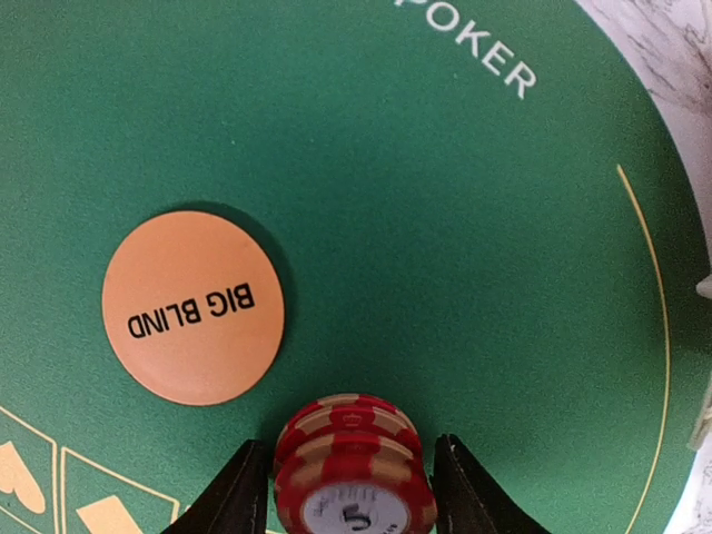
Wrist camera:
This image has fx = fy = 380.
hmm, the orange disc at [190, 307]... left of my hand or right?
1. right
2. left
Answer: 2. left
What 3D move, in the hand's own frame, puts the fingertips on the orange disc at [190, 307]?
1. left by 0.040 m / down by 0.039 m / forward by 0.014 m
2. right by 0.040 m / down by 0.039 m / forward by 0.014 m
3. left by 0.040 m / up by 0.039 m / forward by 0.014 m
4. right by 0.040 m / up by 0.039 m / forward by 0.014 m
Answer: 3. left by 0.040 m / up by 0.039 m / forward by 0.014 m
